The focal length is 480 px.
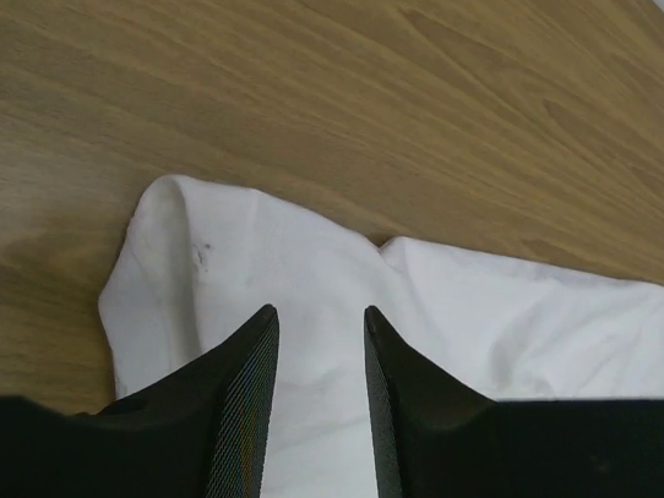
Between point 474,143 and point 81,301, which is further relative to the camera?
point 474,143

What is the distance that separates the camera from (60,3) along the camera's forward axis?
17.6 cm

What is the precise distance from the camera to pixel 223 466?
7.9cm

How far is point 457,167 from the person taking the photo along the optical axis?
27.5cm

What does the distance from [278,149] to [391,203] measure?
0.067 m

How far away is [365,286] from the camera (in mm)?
240

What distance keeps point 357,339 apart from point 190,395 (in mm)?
163

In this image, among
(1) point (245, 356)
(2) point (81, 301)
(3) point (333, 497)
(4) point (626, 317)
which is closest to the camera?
(1) point (245, 356)

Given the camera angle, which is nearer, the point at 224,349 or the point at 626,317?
the point at 224,349

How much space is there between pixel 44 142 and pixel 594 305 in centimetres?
34.0

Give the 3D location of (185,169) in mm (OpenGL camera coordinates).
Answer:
(-60, 33, -199)

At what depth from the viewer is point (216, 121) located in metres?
0.205

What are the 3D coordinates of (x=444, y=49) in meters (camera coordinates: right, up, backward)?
(0.063, 0.113, -0.270)

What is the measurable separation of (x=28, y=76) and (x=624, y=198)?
384 millimetres

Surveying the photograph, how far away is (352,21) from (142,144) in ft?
0.399

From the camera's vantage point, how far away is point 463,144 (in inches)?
10.91

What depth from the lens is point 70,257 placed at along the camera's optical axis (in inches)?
7.02

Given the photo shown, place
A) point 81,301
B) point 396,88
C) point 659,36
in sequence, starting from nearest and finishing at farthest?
point 81,301 → point 396,88 → point 659,36

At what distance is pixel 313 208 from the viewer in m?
0.228

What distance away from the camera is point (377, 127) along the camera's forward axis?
247mm

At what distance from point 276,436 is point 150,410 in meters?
0.157

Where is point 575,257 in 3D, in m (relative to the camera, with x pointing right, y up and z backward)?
(0.170, -0.006, -0.331)

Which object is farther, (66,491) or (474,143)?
(474,143)
